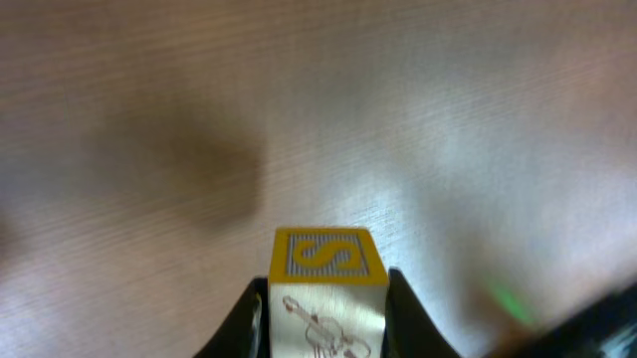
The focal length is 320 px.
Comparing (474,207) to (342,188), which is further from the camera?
(474,207)

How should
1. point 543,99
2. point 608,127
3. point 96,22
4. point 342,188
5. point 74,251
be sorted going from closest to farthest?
point 96,22, point 74,251, point 342,188, point 543,99, point 608,127

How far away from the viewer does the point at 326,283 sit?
0.081 m

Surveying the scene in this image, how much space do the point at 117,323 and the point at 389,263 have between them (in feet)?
0.409

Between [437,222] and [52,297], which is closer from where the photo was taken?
[52,297]

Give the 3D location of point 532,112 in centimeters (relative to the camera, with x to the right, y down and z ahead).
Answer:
(11.3, -3.5, 16.9)

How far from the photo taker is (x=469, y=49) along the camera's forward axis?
137 millimetres

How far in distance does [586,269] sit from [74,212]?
1.161 feet

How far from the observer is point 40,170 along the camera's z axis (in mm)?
95

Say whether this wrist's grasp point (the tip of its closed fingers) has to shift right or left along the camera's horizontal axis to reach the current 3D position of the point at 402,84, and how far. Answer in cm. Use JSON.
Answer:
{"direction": "right", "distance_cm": 3.5}

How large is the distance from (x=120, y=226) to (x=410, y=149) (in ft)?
0.390

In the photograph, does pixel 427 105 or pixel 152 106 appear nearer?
pixel 152 106

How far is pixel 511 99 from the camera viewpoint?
0.520 feet

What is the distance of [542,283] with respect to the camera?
0.250 m

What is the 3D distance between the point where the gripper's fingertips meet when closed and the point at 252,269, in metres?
0.052

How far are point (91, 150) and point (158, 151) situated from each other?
0.062 feet

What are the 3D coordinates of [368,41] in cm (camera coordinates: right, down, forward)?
(1.8, -5.1, 11.9)

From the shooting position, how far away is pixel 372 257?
9.2cm

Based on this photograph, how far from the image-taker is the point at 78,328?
119 millimetres

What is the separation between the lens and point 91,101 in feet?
0.305

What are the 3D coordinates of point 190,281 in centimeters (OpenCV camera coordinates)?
(-5.2, 4.1, 12.9)

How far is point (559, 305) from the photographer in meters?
0.278

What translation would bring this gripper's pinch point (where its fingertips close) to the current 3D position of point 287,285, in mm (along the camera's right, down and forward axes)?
(-7, -7, -15)

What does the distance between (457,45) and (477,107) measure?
33mm

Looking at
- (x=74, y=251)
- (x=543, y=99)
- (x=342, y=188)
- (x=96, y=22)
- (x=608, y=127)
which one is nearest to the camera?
(x=96, y=22)

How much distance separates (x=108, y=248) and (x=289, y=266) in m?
0.070

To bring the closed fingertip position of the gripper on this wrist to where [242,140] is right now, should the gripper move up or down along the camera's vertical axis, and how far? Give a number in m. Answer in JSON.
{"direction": "up", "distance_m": 0.048}
